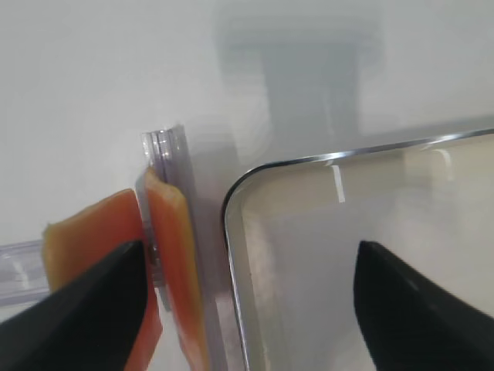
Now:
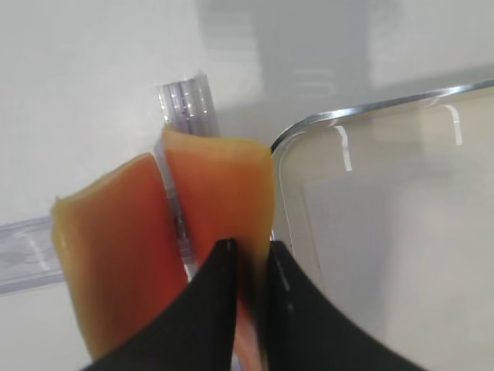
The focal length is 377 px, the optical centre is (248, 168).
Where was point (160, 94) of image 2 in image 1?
[143, 140]
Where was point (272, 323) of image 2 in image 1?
on the gripper
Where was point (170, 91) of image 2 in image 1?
[152, 138]
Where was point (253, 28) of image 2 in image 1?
[223, 90]
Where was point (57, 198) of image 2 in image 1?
[48, 223]
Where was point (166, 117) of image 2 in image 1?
[148, 159]
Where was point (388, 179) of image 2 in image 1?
[334, 220]
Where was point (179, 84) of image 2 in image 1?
[159, 133]
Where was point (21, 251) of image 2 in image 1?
[12, 270]
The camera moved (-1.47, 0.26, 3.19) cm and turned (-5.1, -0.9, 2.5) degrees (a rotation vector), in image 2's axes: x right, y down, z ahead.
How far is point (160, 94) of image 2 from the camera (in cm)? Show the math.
Same point in image 1: (143, 140)
Lens distortion: small
Corrected for the turn = (143, 140) rotated by (5.1, 0.9, -2.5) degrees = (146, 111)
Disparity in y = 111 - 94 = 17 px
Pixels from centre = 111 - 168 = -57 px
Depth = (focal length × move down - pixels from centre × move ahead) / disparity = (377 × 0.26 - (-57) × 3.19) / 17 = (98.02 - (-181.83)) / 17 = 279.85 / 17 = 16.5 cm
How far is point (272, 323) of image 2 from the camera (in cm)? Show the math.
Same point in image 1: it moves with the camera, so can't triangulate
Estimated depth ≈ 9.5 cm
